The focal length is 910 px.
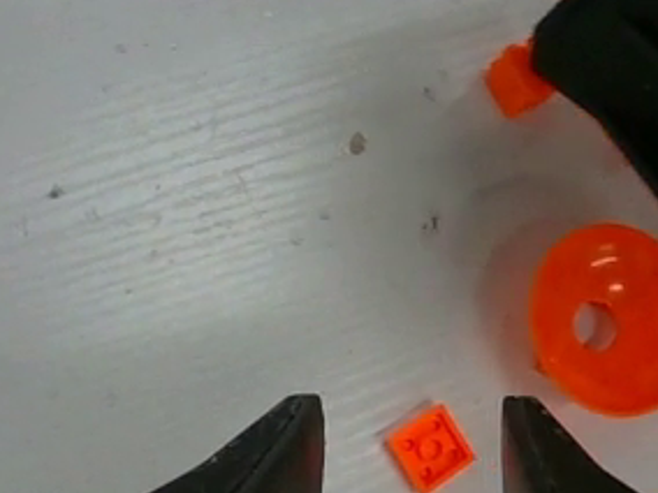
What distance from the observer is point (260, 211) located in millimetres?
218

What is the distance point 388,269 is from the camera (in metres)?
0.22

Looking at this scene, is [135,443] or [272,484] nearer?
[272,484]

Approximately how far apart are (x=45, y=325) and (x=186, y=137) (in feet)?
0.17

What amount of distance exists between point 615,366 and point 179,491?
0.473 ft

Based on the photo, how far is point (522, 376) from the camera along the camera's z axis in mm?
223

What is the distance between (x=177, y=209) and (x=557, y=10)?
0.10 metres

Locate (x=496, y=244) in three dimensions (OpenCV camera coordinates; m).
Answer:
(0.043, -0.001, 0.230)

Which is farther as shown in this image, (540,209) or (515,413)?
(540,209)

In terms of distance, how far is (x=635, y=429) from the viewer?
0.23 m

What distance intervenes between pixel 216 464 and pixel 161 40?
13.6cm

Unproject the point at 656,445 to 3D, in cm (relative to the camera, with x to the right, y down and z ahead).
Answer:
(8.6, 5.2, 22.7)

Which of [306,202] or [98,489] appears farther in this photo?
[306,202]

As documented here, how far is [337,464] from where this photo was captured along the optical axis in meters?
0.21

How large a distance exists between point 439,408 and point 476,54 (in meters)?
0.10

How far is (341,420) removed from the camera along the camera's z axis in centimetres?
21.0

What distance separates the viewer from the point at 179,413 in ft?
0.67

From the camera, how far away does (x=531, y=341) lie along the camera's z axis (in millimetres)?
226

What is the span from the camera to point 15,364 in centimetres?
19.8

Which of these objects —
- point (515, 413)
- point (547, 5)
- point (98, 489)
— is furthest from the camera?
point (547, 5)

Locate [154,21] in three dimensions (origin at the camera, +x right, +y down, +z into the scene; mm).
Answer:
(-40, -52, 224)

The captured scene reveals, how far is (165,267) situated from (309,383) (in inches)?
1.63

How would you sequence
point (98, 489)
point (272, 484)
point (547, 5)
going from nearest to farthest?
point (272, 484)
point (98, 489)
point (547, 5)
